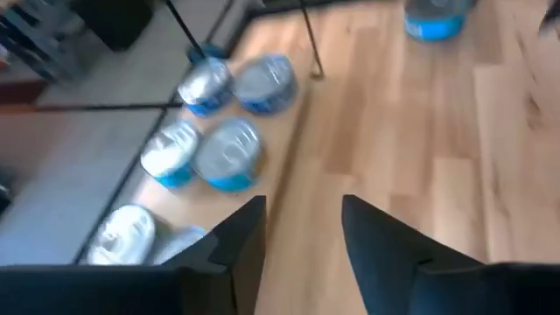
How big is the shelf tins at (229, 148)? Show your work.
Physical span ≈ 9.0 cm
Opposite edges: (220, 190), (236, 117)
Span in pixels = √((236 - 220)² + (190 - 117)²) = 75 px
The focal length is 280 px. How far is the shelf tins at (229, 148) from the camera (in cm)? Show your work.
Depth = focal length × physical span / span in pixels = 280 × 9.0 / 75 = 33.6 cm
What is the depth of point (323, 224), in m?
0.317
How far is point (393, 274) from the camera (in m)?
0.068
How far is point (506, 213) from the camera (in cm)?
26.3
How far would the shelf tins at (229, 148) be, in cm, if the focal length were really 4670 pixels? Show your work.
Depth = focal length × physical span / span in pixels = 4670 × 9.0 / 75 = 560.4 cm
